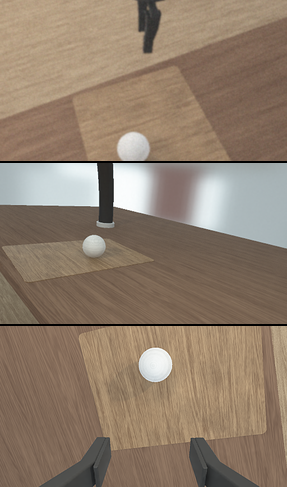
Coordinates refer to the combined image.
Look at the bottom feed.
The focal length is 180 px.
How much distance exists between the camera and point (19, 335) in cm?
43.8

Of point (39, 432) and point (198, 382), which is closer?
point (198, 382)

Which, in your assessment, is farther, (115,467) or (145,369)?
(115,467)

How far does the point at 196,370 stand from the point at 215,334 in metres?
0.077

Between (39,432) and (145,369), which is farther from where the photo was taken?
(39,432)

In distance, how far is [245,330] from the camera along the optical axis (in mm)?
353

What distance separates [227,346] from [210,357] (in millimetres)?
38

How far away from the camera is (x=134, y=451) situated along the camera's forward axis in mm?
457

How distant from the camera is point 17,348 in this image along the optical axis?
17.60 inches

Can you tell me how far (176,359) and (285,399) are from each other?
3.669ft

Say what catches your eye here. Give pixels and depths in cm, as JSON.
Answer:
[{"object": "ball", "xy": [155, 364], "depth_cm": 33.3}]

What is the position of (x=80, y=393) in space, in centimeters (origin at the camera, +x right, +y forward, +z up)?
(-15.3, 44.6, 3.2)

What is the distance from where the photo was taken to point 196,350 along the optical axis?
0.377 meters

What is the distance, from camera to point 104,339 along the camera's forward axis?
15.91 inches

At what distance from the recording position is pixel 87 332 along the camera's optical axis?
1.336 ft

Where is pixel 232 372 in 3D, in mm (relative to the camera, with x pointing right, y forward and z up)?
(184, 374, 71)

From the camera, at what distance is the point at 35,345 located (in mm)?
437

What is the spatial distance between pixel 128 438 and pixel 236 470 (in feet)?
0.872
